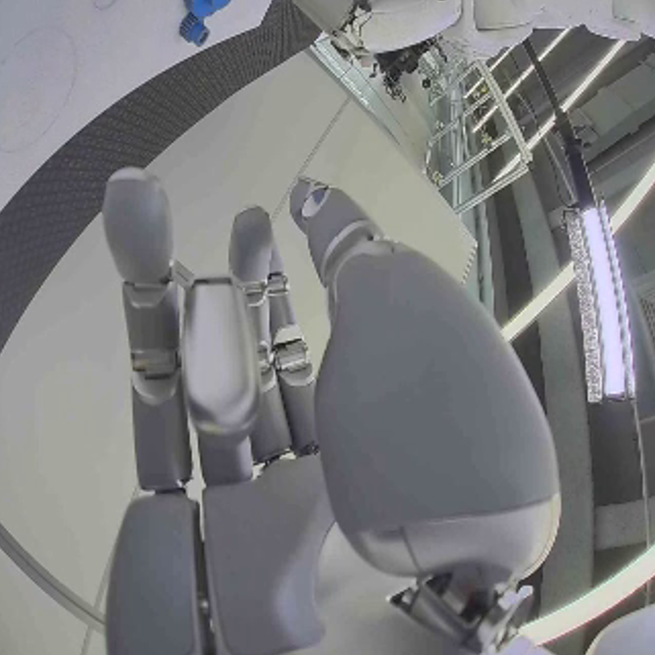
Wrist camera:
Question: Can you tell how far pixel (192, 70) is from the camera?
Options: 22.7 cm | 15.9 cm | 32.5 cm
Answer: 22.7 cm

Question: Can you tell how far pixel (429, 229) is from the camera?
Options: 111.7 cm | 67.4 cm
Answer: 111.7 cm

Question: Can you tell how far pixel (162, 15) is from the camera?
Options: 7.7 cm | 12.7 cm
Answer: 12.7 cm

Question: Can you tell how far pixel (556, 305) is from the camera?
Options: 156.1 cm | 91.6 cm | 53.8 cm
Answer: 156.1 cm

